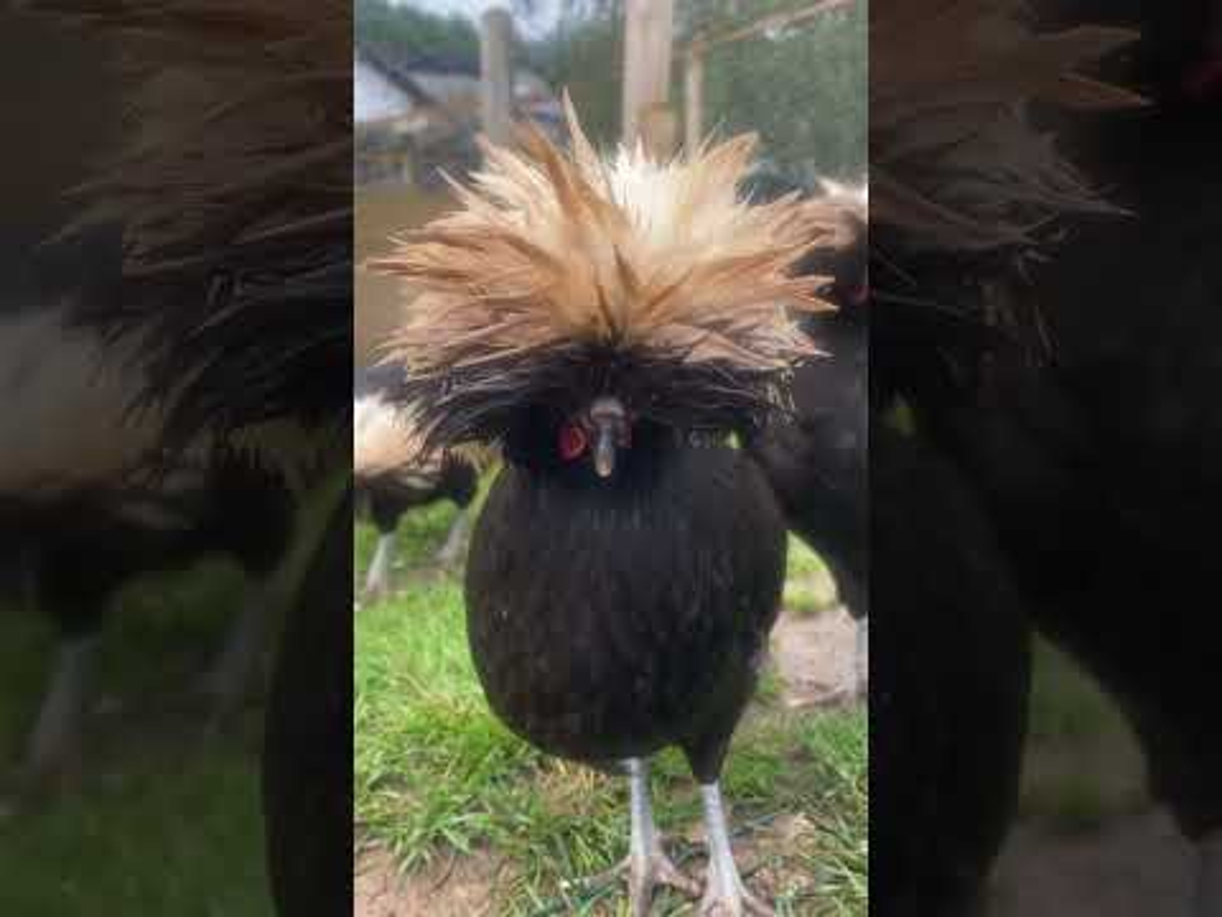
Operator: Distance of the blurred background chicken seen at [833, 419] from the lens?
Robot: Approximately 734 mm
